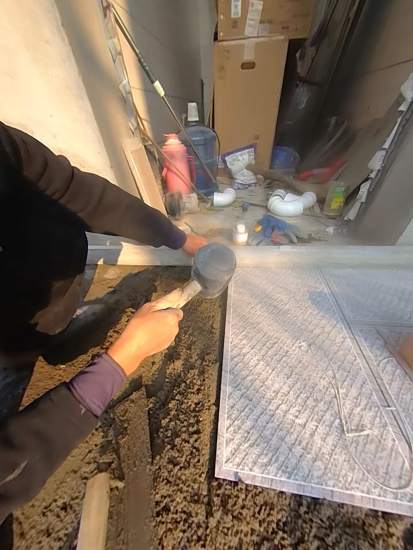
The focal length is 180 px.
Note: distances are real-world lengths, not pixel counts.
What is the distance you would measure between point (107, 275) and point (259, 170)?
1161 mm

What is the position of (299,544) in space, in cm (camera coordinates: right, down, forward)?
(11.9, 34.5, 23.7)

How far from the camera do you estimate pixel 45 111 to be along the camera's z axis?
0.508 metres

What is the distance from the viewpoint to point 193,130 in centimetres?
104.7

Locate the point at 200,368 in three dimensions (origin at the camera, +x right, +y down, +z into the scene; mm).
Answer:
(-13, 205, 404)

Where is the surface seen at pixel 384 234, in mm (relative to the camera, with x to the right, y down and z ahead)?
(614, -139, 639)

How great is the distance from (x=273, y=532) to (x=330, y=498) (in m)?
0.090

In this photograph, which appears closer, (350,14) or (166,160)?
(166,160)

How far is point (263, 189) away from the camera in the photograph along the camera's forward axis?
4.297 feet

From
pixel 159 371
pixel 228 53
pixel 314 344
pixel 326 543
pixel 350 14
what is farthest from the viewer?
pixel 350 14

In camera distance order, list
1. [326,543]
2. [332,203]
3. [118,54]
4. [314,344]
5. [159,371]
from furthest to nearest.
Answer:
[332,203] → [118,54] → [159,371] → [314,344] → [326,543]

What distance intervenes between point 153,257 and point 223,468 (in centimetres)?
58.2

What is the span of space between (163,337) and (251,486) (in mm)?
255

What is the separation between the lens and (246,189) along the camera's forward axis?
1.345 metres

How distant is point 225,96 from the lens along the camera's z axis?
1.217m

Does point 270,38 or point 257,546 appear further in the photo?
point 270,38

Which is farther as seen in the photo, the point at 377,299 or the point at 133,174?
the point at 133,174

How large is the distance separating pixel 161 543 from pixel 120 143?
899mm

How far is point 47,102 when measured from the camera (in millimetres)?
495

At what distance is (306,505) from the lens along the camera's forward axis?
263mm

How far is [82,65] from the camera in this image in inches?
17.76

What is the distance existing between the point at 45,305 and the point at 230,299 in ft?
1.446

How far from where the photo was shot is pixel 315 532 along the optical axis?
0.802ft
